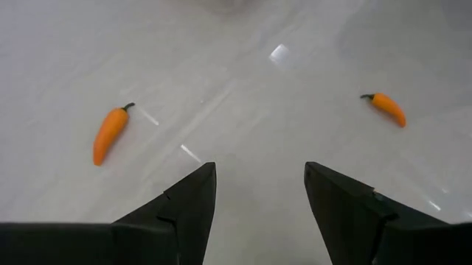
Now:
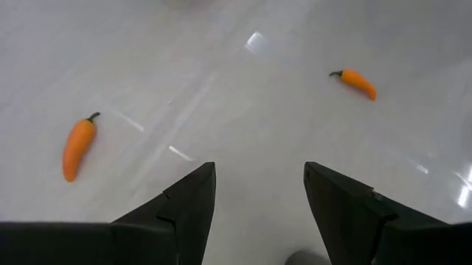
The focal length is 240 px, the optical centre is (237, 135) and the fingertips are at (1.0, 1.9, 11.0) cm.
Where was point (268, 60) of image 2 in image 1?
[293, 74]
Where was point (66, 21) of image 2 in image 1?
[113, 15]
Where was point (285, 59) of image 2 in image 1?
[310, 74]
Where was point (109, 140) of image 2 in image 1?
[137, 131]
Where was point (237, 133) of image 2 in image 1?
[250, 141]
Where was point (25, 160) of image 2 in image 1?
[61, 140]
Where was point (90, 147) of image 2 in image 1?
[120, 135]
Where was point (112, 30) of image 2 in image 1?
[153, 28]
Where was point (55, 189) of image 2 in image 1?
[83, 171]
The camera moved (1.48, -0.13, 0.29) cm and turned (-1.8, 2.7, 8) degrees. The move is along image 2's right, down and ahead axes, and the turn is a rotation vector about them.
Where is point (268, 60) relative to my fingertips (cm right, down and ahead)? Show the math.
Same point in image 1: (293, 74)
Lens distortion: small
With the camera's turn undone = (293, 74) rotated by (1.8, -2.7, -8) degrees = (272, 60)
Disparity in x = 272 - 268 = 4 px, too small to triangulate
Estimated depth ~ 26.5 cm
Right of the camera = (x - centre x) * depth / focal length = (268 - 237) * 26.5 / 240 = 3.4 cm
Down from the camera = (y - centre y) * depth / focal length = (60 - 135) * 26.5 / 240 = -8.3 cm
Offset = (right, down, depth) - fingertips = (3.4, -8.3, 26.5) - (1.0, 1.9, 11.0) = (2.4, -10.2, 15.5) cm
Between the fingers? no
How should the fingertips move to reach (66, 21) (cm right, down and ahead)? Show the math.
Same point in image 1: (113, 15)
Lens distortion: small, but there's too little parallax to triangulate reliably
Estimated depth ~ 23.0 cm
Right of the camera ~ -16.7 cm
Down from the camera ~ -11.1 cm
Offset = (right, down, depth) - fingertips = (-16.7, -11.1, 23.0) - (1.0, 1.9, 11.0) = (-17.7, -13.0, 12.0) cm
Between the fingers? no
